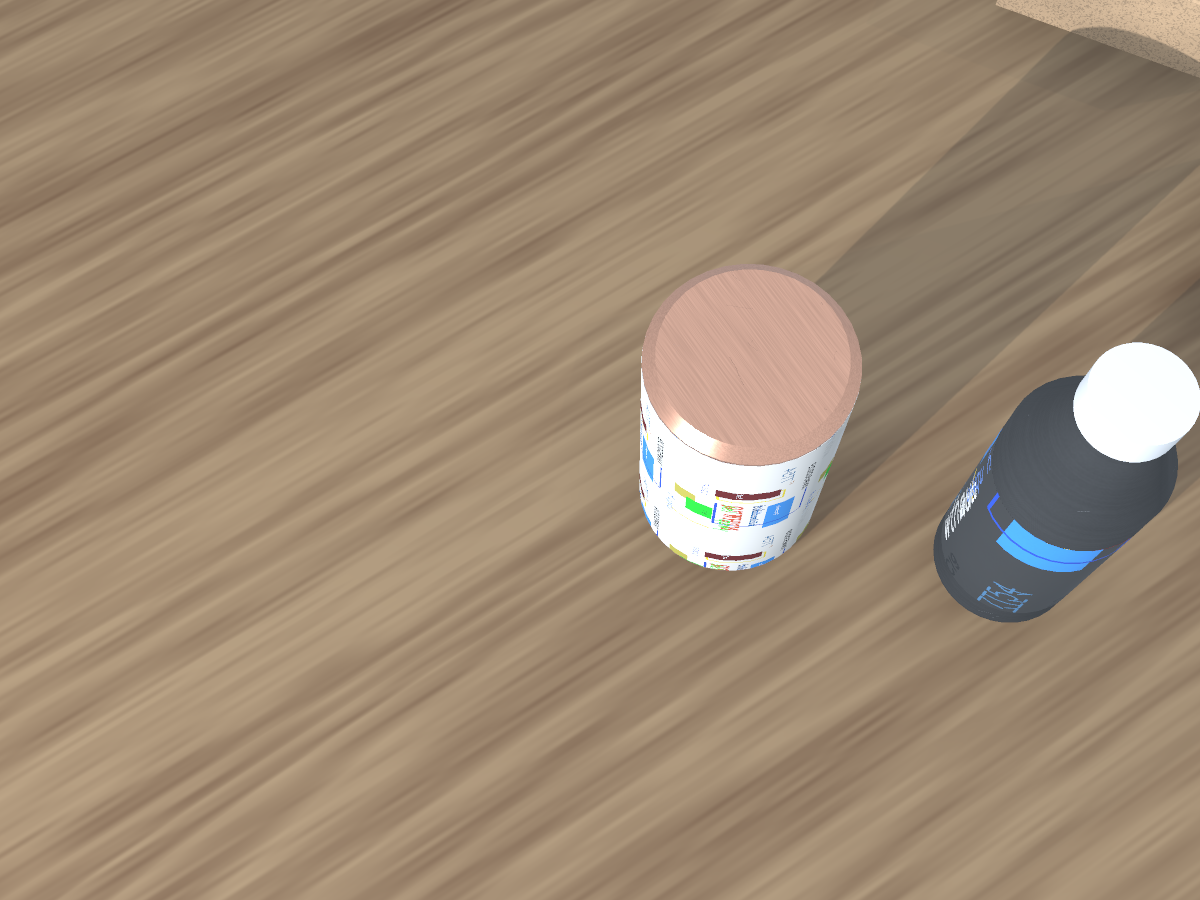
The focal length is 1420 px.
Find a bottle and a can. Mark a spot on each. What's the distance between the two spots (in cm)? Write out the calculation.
Bottle: at (1067, 483), depth ≈ 40.5 cm
Can: at (742, 412), depth ≈ 41.5 cm
Difference across the image ≈ 9.4 cm
Depth difference = 41.5 - 40.5 = 1.0 cm
Total distance = sqrt(difference across the image^2 + depth difference^2) = sqrt(9.4^2 + 1.0^2) = 9.5 cm
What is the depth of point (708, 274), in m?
0.433
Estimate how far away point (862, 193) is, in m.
0.579
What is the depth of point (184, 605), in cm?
52.4
